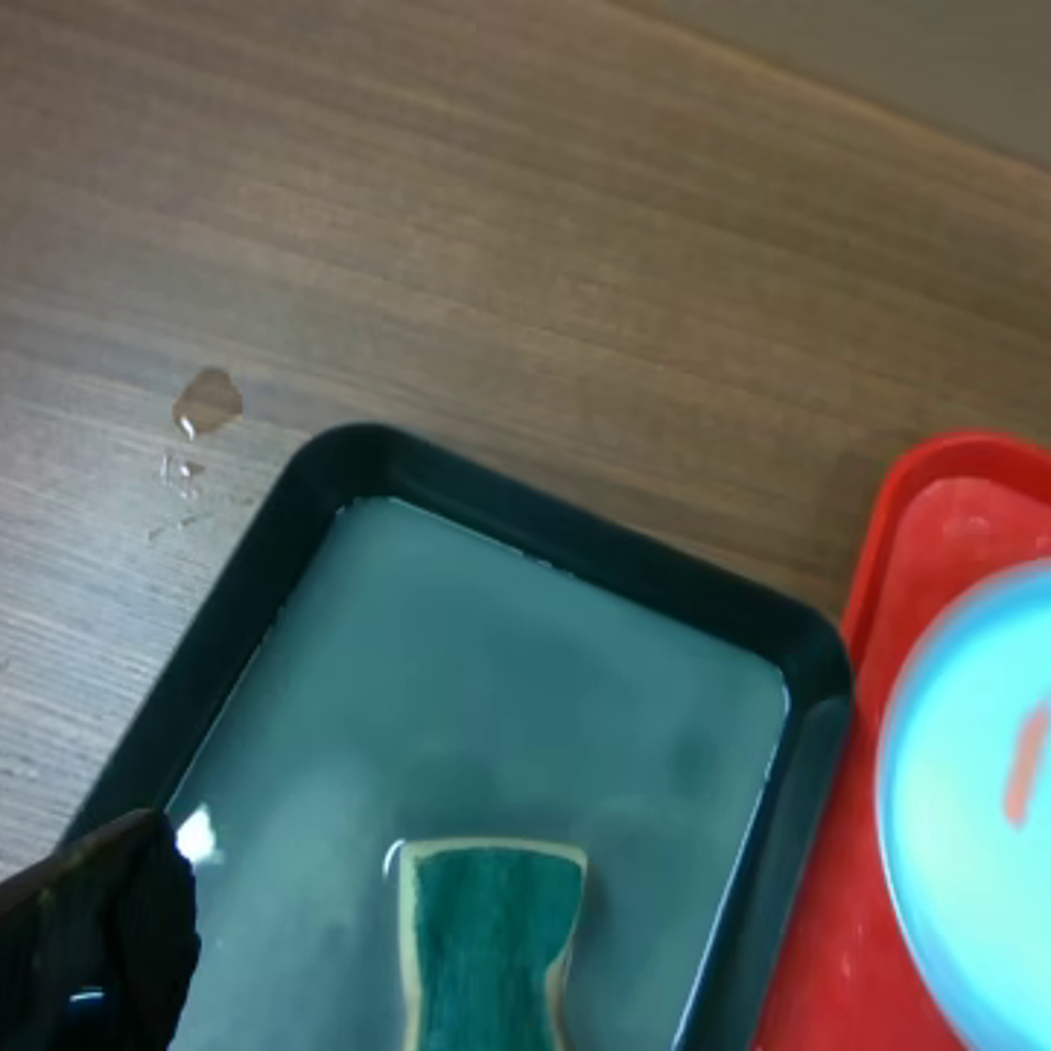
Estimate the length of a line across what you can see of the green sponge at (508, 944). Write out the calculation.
Real size ~ 4.7 cm
Edges: (401, 944), (570, 944)
Apparent size = 570 - 401 = 169 px
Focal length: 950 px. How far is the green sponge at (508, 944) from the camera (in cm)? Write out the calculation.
Distance = focal length * real size / apparent size = 950 * 4.7 / 169 = 26.4 cm
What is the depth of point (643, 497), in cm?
34.6
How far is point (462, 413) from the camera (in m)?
0.34
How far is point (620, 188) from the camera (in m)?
0.40
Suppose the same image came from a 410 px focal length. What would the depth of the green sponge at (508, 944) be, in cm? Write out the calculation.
Distance = focal length * real size / apparent size = 410 * 4.7 / 169 = 11.4 cm
